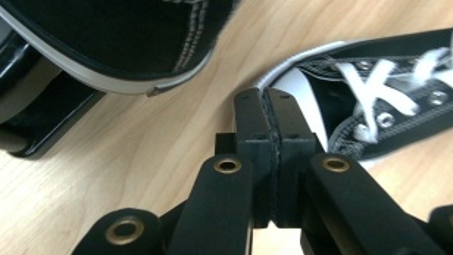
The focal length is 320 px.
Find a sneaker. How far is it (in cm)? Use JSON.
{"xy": [384, 90], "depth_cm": 19.1}
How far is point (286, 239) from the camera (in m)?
0.23
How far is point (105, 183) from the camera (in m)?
0.22
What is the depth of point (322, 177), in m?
0.07
